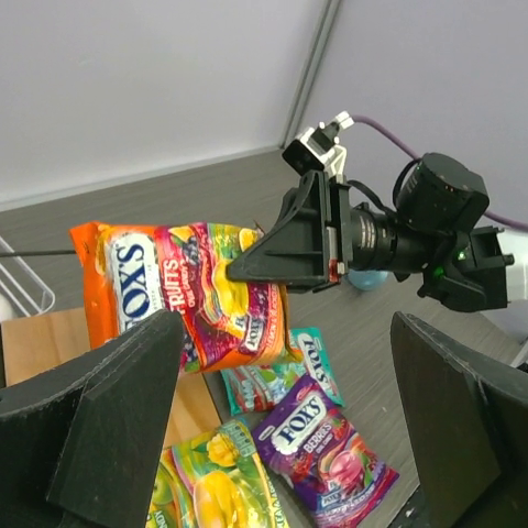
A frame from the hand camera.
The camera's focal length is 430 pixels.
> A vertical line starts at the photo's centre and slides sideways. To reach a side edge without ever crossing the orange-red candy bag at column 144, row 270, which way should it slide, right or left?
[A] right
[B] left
A
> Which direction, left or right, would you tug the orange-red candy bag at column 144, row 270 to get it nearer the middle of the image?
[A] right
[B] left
A
